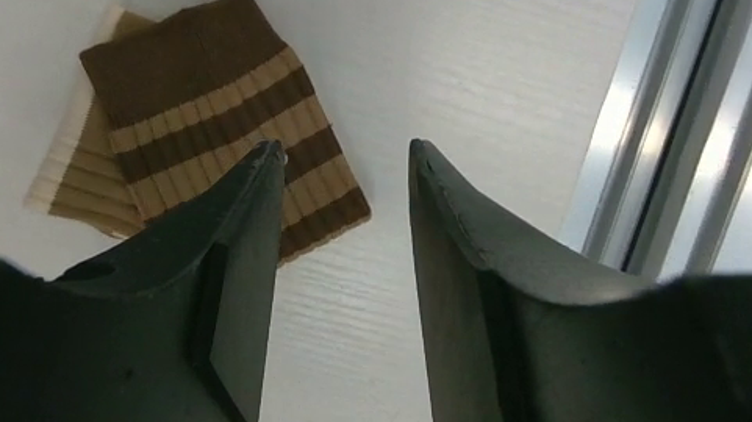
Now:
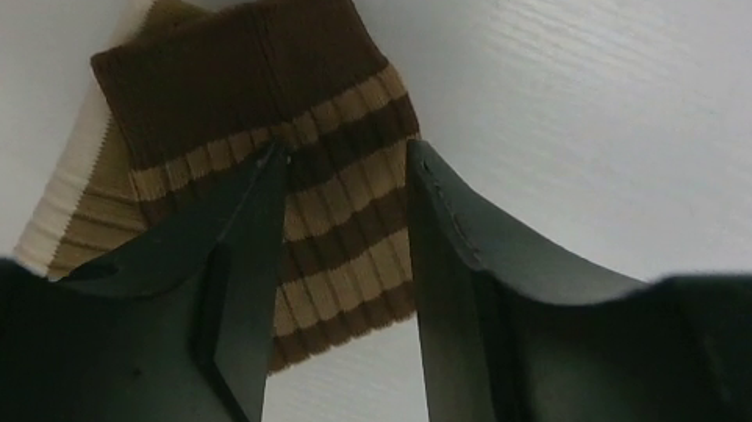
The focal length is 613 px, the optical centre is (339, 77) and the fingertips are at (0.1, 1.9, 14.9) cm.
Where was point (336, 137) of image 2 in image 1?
[255, 100]
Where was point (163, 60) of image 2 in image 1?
[130, 53]
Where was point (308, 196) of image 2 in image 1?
[240, 145]
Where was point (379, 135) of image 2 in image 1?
[285, 97]
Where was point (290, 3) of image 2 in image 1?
[216, 12]
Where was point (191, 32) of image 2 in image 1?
[149, 33]
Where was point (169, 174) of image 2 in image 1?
[138, 133]
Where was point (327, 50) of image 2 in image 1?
[241, 35]
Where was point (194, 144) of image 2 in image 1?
[155, 111]
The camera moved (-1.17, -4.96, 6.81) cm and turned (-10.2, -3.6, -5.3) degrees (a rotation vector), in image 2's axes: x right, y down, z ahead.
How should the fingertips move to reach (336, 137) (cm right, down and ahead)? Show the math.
Match in image 1: (255, 100)
Lens distortion: small
Corrected for the turn = (255, 100) rotated by (10.2, 3.6, 5.3) degrees = (297, -16)
Parallax in y = -16 - 137 = -153 px
Pixels from centre = -16 - 77 = -93 px
Depth = (focal length × move down - pixels from centre × move ahead) / parallax = (613 × (-4.96) - (-93) × 6.81) / (-153) = (-3040.48 - (-633.33)) / (-153) = -2407.15 / (-153) = 15.7 cm
Right of the camera = (x - centre x) × depth / focal length = (336 - 339) × 15.7 / 613 = -0.1 cm
Down from the camera = (y - centre y) × depth / focal length = (137 - 77) × 15.7 / 613 = 1.5 cm
From the fingertips = (right, down, depth) - fingertips = (-0.1, 1.5, 15.7) - (0.1, 1.9, 14.9) = (-0.2, -0.4, 0.8) cm
Between the fingers? maybe
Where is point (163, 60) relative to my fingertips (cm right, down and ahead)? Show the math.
Match in image 1: (130, 53)
Lens distortion: small
Corrected for the turn = (130, 53) rotated by (10.2, 3.6, 5.3) degrees = (176, -74)
Parallax in y = -74 - 60 = -134 px
Pixels from centre = -74 - 77 = -151 px
Depth = (focal length × move down - pixels from centre × move ahead) / parallax = (613 × (-4.96) - (-151) × 6.81) / (-134) = (-3040.48 - (-1028.31)) / (-134) = -2012.17 / (-134) = 15.0 cm
Right of the camera = (x - centre x) × depth / focal length = (163 - 339) × 15.0 / 613 = -4.3 cm
Down from the camera = (y - centre y) × depth / focal length = (60 - 77) × 15.0 / 613 = -0.4 cm
From the fingertips = (right, down, depth) - fingertips = (-4.3, -0.4, 15.0) - (0.1, 1.9, 14.9) = (-4.4, -2.3, 0.1) cm
Between the fingers? no
